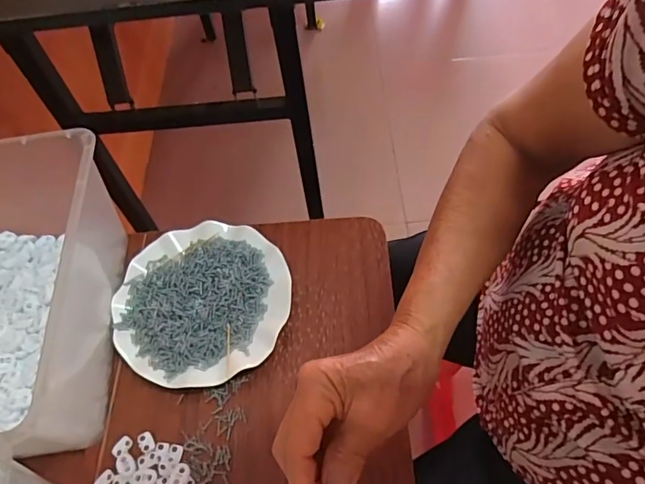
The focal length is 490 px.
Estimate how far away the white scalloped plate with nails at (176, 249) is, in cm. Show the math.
Edge pixels: (111, 305), (291, 305)
True span: about 19.0 cm
Span in pixels = 291 - 111 = 180 px
Depth = focal length * true span / span in pixels = 490 * 19.0 / 180 = 51.7 cm
